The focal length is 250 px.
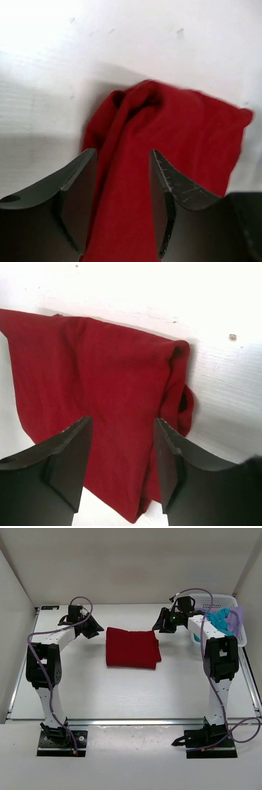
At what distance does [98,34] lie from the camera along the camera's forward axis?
0.670 ft

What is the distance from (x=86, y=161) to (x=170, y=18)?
7.59 inches

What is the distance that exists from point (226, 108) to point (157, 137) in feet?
0.436

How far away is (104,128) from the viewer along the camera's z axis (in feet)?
0.732

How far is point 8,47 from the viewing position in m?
0.166

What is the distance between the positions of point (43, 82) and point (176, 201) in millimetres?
154

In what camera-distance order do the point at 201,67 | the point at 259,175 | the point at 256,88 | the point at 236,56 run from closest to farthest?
the point at 201,67
the point at 236,56
the point at 256,88
the point at 259,175

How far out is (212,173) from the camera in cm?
36.4

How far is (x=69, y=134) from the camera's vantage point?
0.216m

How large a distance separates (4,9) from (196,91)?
21.6cm

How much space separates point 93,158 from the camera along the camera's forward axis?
0.132 m

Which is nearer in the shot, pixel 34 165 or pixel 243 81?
pixel 34 165

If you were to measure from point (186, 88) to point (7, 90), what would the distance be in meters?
0.198

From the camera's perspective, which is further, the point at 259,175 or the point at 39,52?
the point at 259,175

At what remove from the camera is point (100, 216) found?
0.238 m

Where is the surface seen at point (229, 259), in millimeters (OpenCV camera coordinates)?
(14, 19, 35)

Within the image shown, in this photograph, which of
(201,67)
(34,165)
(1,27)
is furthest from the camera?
(201,67)

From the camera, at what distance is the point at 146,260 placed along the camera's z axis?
1.013 ft

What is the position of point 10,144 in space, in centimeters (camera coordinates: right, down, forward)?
(-9.2, 1.0, 18.6)

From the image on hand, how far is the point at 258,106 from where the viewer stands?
43.4 centimetres

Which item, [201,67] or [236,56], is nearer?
[201,67]

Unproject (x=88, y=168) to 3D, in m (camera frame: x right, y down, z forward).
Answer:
(-0.021, 0.018, 0.120)

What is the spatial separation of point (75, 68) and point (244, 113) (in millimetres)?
272
